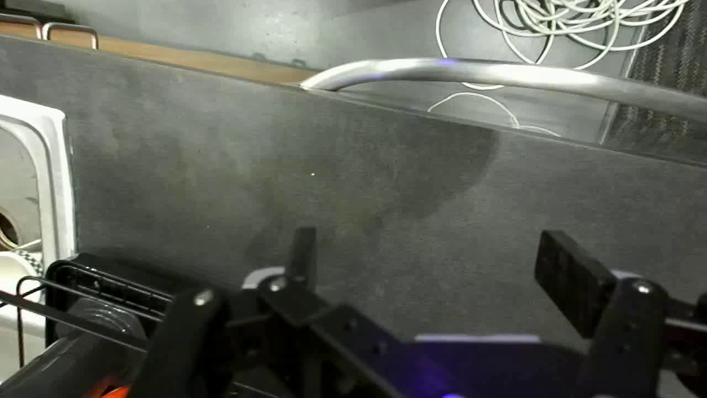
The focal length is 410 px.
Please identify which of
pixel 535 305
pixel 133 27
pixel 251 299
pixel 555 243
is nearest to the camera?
pixel 251 299

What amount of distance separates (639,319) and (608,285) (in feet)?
0.099

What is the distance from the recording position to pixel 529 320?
1.264 ft

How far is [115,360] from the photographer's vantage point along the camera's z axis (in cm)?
38.3

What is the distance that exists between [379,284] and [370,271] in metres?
0.016

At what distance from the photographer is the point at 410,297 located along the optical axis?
40.1 centimetres

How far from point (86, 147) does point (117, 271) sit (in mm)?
131

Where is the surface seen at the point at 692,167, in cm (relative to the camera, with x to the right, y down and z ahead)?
(26.7, -2.5, 32.0)

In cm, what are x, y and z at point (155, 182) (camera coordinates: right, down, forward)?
(-20.3, -1.7, 41.4)

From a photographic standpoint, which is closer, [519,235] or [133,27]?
[519,235]

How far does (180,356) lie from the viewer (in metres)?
0.085

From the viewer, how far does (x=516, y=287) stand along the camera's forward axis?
378 mm

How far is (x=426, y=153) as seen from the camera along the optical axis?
355 millimetres

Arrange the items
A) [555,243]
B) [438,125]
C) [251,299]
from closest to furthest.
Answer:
[251,299]
[555,243]
[438,125]

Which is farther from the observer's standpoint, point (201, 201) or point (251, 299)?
point (201, 201)

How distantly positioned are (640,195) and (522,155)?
0.100 meters

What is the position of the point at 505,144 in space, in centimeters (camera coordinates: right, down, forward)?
(12.7, -4.6, 34.1)

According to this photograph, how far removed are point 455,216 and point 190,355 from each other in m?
0.310

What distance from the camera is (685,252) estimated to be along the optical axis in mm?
340

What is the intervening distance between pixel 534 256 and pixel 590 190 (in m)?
0.073

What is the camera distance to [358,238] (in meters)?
0.392

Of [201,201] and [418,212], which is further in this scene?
[201,201]

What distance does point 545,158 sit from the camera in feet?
1.110
